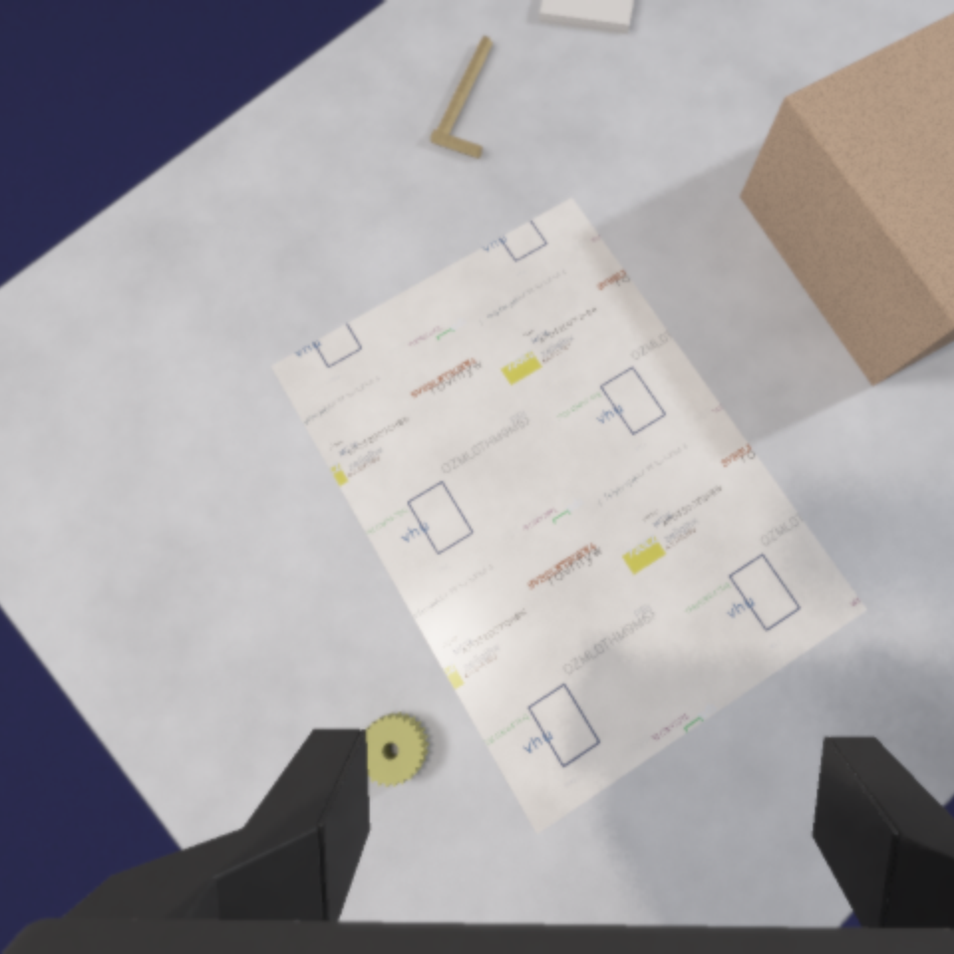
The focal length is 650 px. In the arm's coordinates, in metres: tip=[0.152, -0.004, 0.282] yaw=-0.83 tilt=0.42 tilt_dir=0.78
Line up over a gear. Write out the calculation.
Gear: at (406, 742)
Going straight down, the gripper lands at: (564, 678)
Offset right in the image ≈ -0.078 m
Offset up in the image ≈ -0.030 m
Image right, in the arm's axes = (cos(yaw), sin(yaw)) = (cos(-0.83), sin(-0.83)) = (0.675, -0.738)
Image up, in the arm's axes = (-sin(yaw), cos(yaw)) = (0.738, 0.675)
Move = offset right × image right + offset up × image up = -0.078 × (0.675, -0.738) + (-0.030) × (0.738, 0.675) = (-0.075, 0.037) m
Goal = tip + move = (0.152, -0.004) + (-0.075, 0.037) = (0.077, 0.033) m
Distance to move = √((-0.075)² + 0.037²) = 0.084 m
Lined up already (within 0.02 m)? 0.084 ≥ 0.02, so no
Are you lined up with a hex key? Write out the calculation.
Hex key: at (458, 102)
Going straight down, the gripper lands at: (564, 678)
Offset right in the image ≈ -0.069 m
Offset up in the image ≈ 0.349 m
Image right, in the arm's axes = (cos(yaw), sin(yaw)) = (cos(-0.83), sin(-0.83)) = (0.675, -0.738)
Image up, in the arm's axes = (-sin(yaw), cos(yaw)) = (0.738, 0.675)
Move = offset right × image right + offset up × image up = -0.069 × (0.675, -0.738) + 0.349 × (0.738, 0.675) = (0.211, 0.286) m
Goal = tip + move = (0.152, -0.004) + (0.211, 0.286) = (0.363, 0.282) m
Distance to move = √(0.211² + 0.286²) = 0.355 m
Lined up (within 0.02 m)? 0.355 ≥ 0.02, so no
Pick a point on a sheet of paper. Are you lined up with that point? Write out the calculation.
Sheet of paper: at (563, 507)
Going straight down, the gripper lands at: (564, 678)
Offset right in the image ≈ -0.001 m
Offset up in the image ≈ 0.091 m
Image right, in the arm's axes = (cos(yaw), sin(yaw)) = (cos(-0.83), sin(-0.83)) = (0.675, -0.738)
Image up, in the arm's axes = (-sin(yaw), cos(yaw)) = (0.738, 0.675)
Move = offset right × image right + offset up × image up = -0.001 × (0.675, -0.738) + 0.091 × (0.738, 0.675) = (0.066, 0.062) m
Goal = tip + move = (0.152, -0.004) + (0.066, 0.062) = (0.218, 0.058) m
Distance to move = √(0.066² + 0.062²) = 0.091 m
Lined up (within 0.02 m)? 0.091 ≥ 0.02, so no
